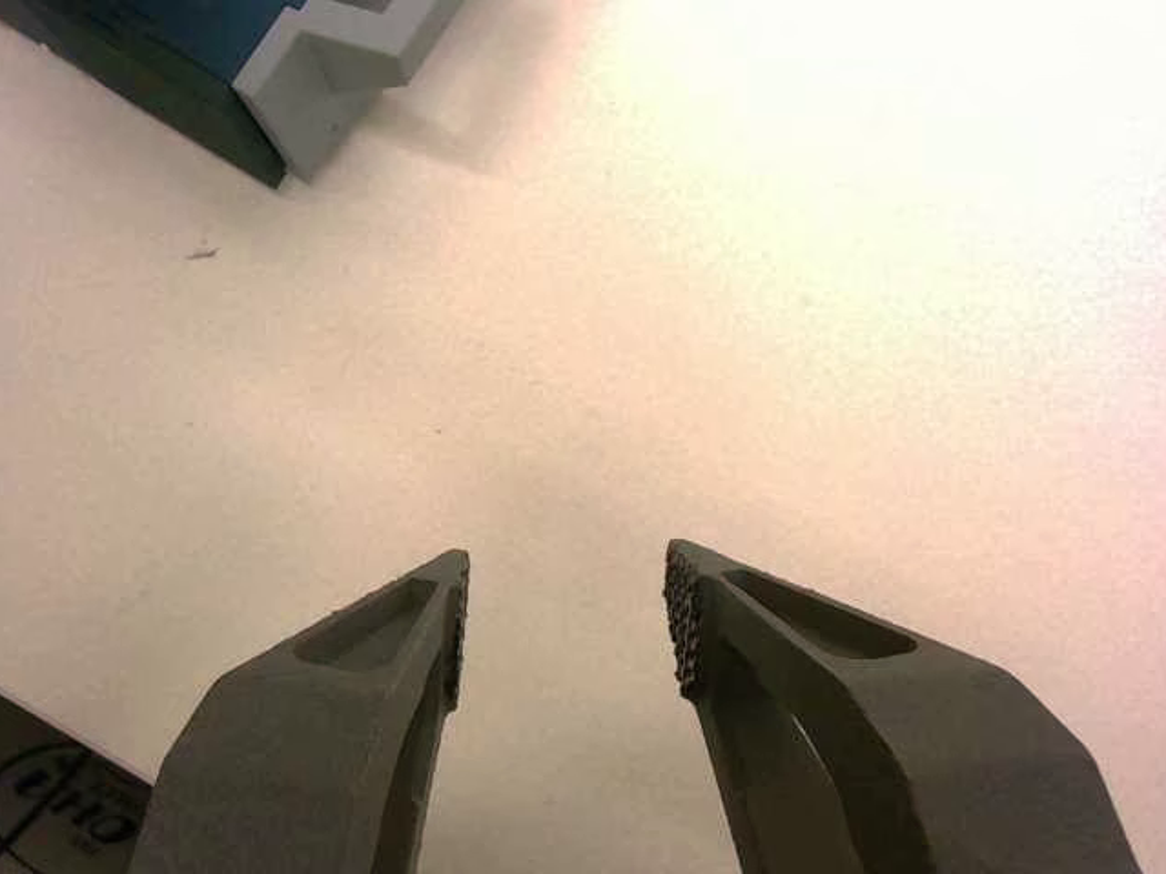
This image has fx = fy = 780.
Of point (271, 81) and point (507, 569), point (507, 569) is lower.
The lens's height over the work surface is 0.354m.
